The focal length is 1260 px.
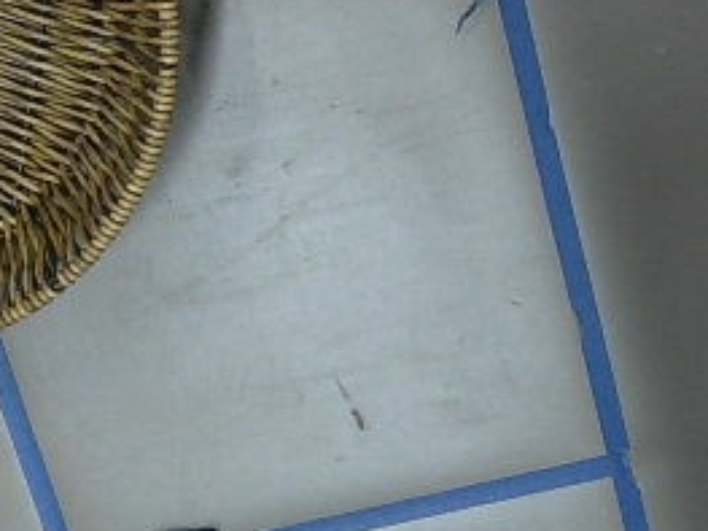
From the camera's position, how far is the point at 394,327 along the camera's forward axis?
0.517m

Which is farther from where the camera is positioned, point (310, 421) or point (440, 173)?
point (310, 421)

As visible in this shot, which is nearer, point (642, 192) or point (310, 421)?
point (642, 192)

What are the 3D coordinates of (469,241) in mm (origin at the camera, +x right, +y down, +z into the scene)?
(46, -10, 501)

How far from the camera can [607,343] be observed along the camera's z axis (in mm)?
510

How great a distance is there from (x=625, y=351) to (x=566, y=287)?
0.123 ft

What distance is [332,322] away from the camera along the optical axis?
519mm

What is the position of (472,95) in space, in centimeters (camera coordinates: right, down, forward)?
(4.6, -6.5, 48.1)

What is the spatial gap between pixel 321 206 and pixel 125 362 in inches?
4.21

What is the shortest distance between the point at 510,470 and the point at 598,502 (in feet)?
0.133

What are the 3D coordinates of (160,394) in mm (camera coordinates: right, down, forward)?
(-79, 53, 539)

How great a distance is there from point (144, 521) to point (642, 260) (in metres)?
0.240

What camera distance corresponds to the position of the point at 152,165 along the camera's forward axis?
0.464 m

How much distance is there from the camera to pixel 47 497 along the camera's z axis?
1.841ft

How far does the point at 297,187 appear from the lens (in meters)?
0.502

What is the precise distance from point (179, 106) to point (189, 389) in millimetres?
120

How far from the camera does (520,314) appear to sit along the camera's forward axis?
510 millimetres

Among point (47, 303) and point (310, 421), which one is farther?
point (310, 421)

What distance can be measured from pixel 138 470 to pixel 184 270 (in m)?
0.093

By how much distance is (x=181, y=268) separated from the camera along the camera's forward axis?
51.8 cm

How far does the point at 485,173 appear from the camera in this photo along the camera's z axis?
49.1 cm
